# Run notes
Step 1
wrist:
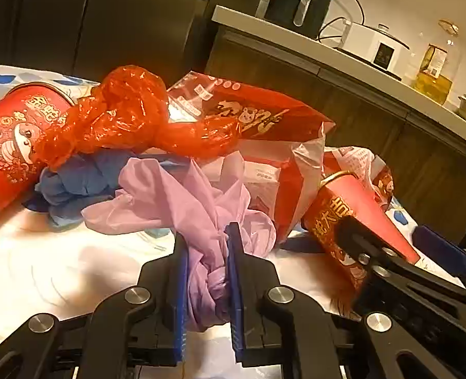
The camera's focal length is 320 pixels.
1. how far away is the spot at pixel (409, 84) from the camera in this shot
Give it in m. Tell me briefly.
1.170 m or so.
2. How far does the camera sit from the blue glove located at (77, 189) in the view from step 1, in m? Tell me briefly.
Depth: 0.180 m.
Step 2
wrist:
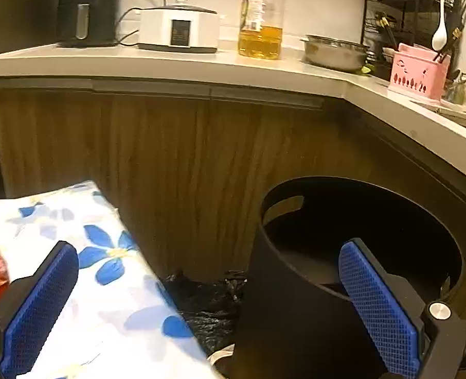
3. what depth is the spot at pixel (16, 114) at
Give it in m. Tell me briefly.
Close to 0.689 m.
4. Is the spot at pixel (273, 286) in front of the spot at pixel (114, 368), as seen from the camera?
no
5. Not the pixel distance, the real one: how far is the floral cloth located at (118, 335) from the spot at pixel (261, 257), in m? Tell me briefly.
0.141 m or so.
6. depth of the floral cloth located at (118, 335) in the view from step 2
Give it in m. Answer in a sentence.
It's 0.235 m away.
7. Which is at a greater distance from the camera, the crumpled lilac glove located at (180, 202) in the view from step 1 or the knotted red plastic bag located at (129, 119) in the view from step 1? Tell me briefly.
Probably the knotted red plastic bag.
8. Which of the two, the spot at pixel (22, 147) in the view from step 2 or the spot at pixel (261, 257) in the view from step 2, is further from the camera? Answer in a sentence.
The spot at pixel (22, 147) in the view from step 2 is further.
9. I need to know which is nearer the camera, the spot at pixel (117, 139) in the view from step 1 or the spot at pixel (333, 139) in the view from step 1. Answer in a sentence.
The spot at pixel (117, 139) in the view from step 1 is closer.
